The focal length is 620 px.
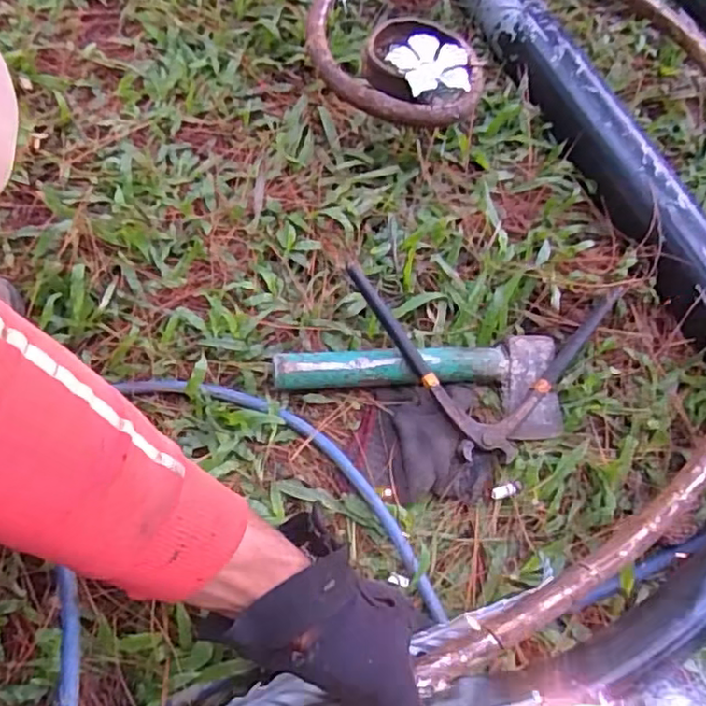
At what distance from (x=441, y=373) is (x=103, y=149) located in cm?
41.5

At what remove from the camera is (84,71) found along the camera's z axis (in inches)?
26.92

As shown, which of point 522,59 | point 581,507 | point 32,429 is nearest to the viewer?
point 32,429

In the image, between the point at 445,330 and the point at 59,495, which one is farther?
the point at 445,330

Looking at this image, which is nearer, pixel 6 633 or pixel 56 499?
pixel 56 499

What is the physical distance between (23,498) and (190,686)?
24.4cm

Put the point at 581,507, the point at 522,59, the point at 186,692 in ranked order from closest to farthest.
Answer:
the point at 186,692 → the point at 581,507 → the point at 522,59

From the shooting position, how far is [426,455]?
0.536 m

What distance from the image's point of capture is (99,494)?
29.1cm

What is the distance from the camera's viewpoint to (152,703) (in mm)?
436

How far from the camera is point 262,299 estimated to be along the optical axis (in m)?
0.586

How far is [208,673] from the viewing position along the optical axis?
1.466ft

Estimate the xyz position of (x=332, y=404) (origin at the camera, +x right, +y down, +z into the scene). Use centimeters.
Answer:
(-1.8, 4.7, 55.6)

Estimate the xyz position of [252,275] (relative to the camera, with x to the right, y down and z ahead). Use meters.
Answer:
(-0.097, -0.074, 0.595)

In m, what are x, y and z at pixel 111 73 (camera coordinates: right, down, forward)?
(-0.267, -0.309, 0.683)

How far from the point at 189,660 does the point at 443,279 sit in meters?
0.389

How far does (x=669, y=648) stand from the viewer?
1.315ft

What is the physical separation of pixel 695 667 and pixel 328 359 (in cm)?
37.5

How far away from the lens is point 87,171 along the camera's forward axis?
62.1 cm

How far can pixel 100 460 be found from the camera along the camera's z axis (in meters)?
0.290

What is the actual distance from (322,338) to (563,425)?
235mm

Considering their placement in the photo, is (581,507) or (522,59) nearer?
(581,507)

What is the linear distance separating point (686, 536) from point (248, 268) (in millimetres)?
453
